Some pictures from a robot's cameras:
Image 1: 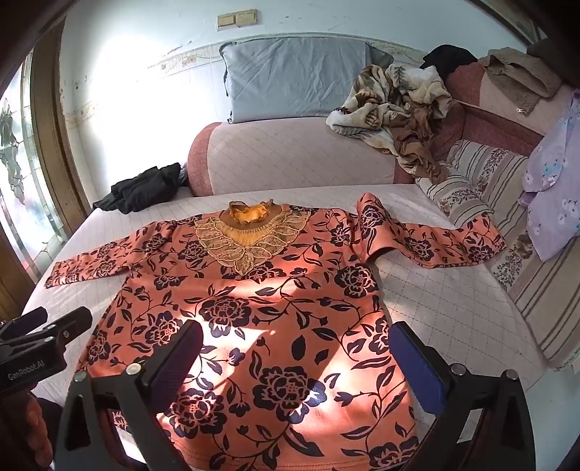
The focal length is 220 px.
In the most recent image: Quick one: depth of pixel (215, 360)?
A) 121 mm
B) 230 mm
B)
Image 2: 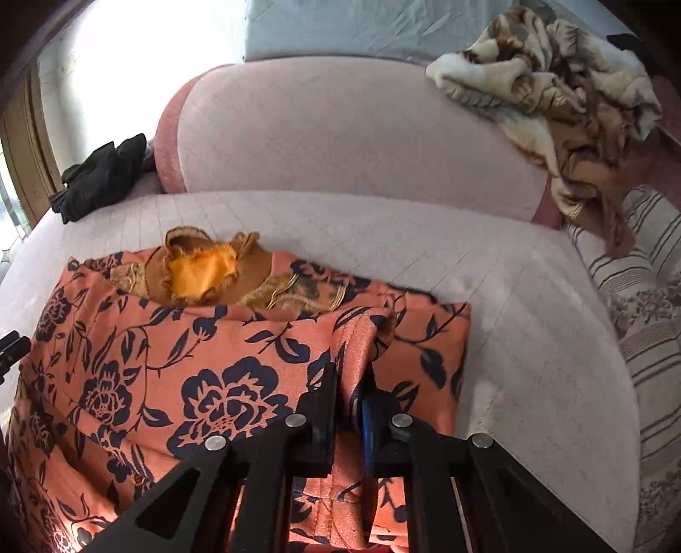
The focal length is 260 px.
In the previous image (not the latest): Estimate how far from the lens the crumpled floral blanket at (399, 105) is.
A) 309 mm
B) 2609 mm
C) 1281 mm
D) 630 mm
D)
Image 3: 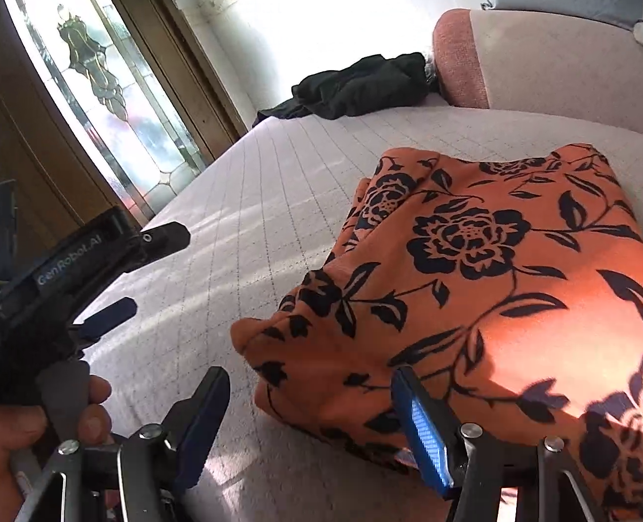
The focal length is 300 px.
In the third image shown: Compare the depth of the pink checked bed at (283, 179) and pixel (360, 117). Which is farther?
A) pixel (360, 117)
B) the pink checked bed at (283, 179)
A)
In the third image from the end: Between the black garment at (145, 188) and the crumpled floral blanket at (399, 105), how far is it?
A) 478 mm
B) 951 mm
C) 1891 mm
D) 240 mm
B)
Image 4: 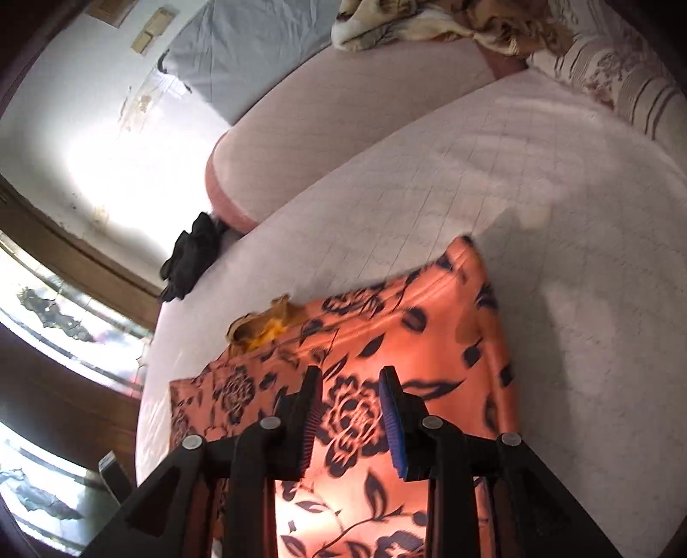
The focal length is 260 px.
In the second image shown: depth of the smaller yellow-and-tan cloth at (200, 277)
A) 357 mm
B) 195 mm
B)
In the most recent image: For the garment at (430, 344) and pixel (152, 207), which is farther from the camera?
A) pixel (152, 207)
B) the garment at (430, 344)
A)
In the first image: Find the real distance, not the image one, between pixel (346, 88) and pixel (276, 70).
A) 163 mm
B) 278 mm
B)
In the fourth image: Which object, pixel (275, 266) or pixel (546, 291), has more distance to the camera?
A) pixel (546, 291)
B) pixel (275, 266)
B)
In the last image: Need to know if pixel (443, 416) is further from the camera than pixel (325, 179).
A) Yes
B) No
B)
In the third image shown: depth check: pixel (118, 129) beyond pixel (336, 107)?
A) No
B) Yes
B)
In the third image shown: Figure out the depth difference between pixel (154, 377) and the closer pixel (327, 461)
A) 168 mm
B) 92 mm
B)
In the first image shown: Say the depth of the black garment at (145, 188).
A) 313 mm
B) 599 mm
B)
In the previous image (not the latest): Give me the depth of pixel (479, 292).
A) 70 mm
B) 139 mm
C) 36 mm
B)
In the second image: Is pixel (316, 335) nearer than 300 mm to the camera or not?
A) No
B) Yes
B)
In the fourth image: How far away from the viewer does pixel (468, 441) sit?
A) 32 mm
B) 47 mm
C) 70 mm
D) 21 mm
C)
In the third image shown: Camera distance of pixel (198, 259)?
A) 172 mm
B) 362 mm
B)
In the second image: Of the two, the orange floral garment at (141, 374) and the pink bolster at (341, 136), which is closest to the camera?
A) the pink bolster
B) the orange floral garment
B)
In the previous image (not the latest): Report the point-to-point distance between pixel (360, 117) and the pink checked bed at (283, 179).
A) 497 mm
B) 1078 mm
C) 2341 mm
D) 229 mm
D)
